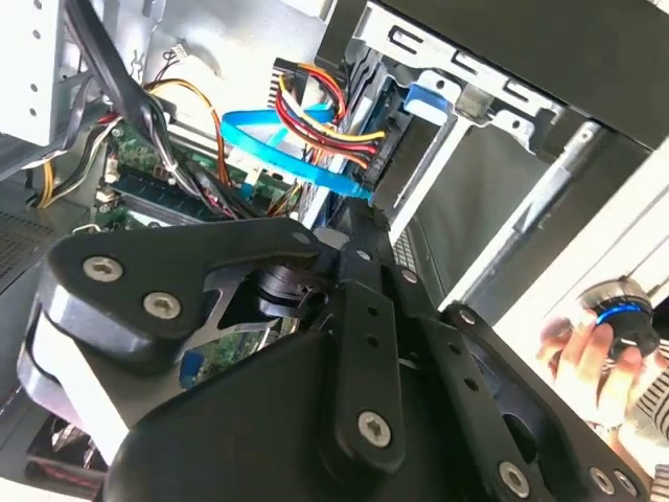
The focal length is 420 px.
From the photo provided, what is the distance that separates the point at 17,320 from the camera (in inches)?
11.95

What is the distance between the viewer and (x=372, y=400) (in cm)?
6.8

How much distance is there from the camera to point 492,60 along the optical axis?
13.9cm

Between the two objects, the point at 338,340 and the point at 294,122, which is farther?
the point at 294,122

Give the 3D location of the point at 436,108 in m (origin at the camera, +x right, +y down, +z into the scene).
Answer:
(0.039, -0.053, 0.157)

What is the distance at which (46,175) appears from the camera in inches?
12.14

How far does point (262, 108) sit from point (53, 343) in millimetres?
279

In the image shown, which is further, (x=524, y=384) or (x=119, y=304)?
(x=524, y=384)

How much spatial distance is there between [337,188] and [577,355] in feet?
1.09

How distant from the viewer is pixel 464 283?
19.9 centimetres

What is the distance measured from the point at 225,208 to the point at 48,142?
12.5 centimetres

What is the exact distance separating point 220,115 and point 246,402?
0.972 ft

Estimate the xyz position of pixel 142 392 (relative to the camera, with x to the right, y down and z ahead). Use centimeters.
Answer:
(-3.0, 2.3, 6.5)

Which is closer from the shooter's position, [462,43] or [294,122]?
[462,43]

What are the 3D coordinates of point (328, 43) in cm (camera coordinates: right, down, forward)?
(-0.1, -7.0, 14.1)

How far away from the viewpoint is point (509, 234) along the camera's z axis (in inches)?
7.23

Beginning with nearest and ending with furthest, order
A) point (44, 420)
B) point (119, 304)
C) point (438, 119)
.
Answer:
point (119, 304), point (438, 119), point (44, 420)

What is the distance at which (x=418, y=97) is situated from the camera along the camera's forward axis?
15.7 cm

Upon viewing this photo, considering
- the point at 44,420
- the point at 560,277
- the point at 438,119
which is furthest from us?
the point at 560,277

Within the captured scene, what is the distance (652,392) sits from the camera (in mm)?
676

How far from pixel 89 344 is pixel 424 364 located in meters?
0.07

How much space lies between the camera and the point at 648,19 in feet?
0.43

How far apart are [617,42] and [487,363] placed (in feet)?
0.38
